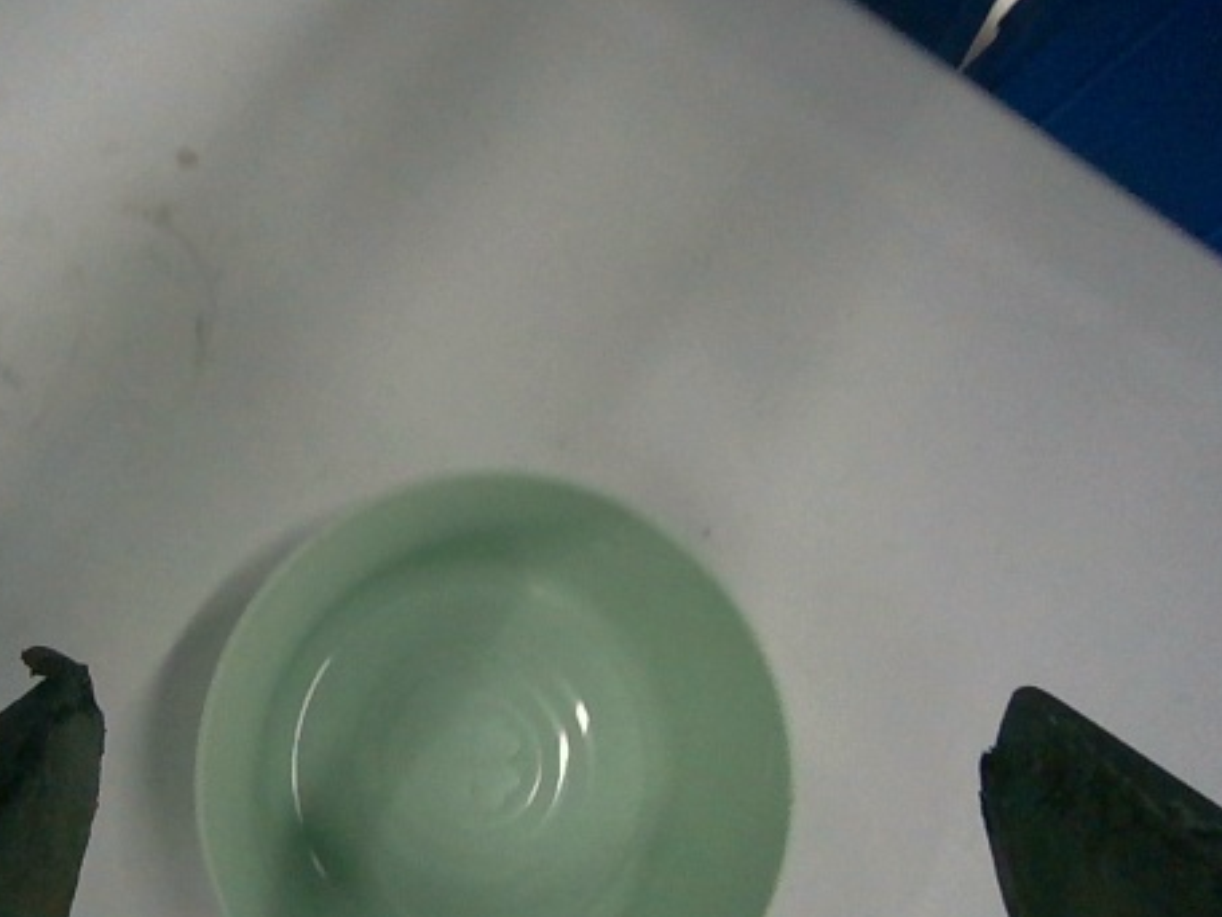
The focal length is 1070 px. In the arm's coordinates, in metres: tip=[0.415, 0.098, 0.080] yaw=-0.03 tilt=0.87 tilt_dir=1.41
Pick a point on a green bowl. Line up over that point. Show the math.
Green bowl: pixel (491, 773)
Going straight down, the gripper lands at: (398, 782)
Gap right in the image ~ 0.023 m
Gap up in the image ~ 0.003 m
Image right, in the arm's axes = (cos(yaw), sin(yaw)) = (cos(-0.03), sin(-0.03)) = (1.000, -0.030)
Image up, in the arm's axes = (-sin(yaw), cos(yaw)) = (0.030, 1.000)
Move = gap right * image right + gap up * image up = 0.023 * (1.000, -0.030) + 0.003 * (0.030, 1.000) = (0.023, 0.002) m
Goal = tip + move = (0.415, 0.098) + (0.023, 0.002) = (0.438, 0.100) m
Distance to move = sqrt(0.023**2 + 0.002**2) = 0.023 m
Lined up already (within 0.02 m)? 0.023 >= 0.02, so no
